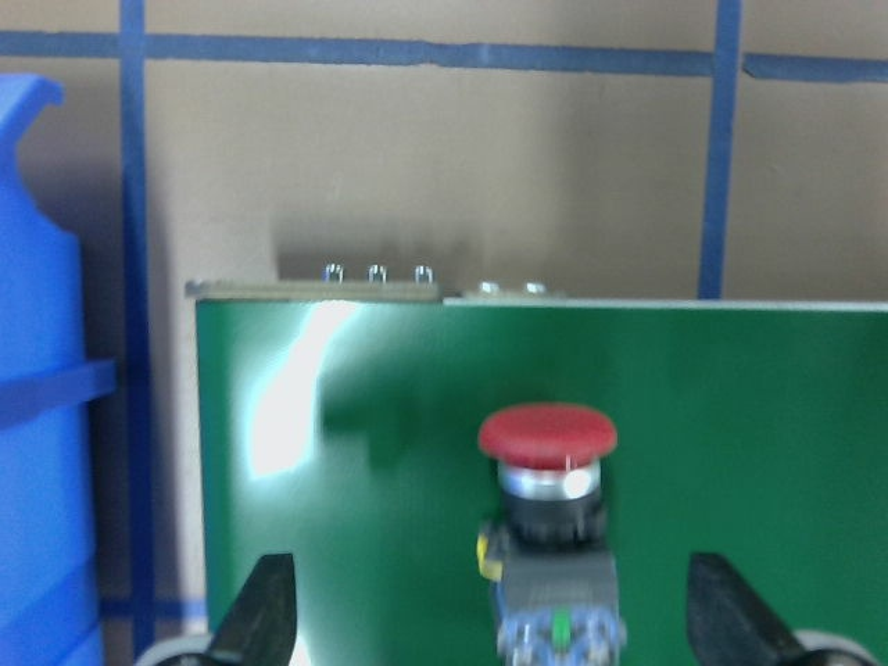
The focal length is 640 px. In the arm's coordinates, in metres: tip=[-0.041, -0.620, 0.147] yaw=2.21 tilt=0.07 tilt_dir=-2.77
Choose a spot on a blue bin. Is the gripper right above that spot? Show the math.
Blue bin: at (47, 544)
Going straight down, the gripper lands at: (483, 500)
Offset right in the image: about -0.163 m
Offset up in the image: about -0.022 m
Image right, in the arm's axes = (cos(yaw), sin(yaw)) = (cos(2.21), sin(2.21)) = (-0.597, 0.803)
Image up, in the arm's axes = (-sin(yaw), cos(yaw)) = (-0.803, -0.597)
Move = offset right * image right + offset up * image up = -0.163 * (-0.597, 0.803) + (-0.022) * (-0.803, -0.597) = (0.115, -0.118) m
New position = tip + move = (-0.041, -0.620) + (0.115, -0.118) = (0.074, -0.738) m
Length of the move = sqrt(0.115^2 + (-0.118)^2) = 0.165 m
Lined up (within 0.02 m)? 0.165 >= 0.02, so no
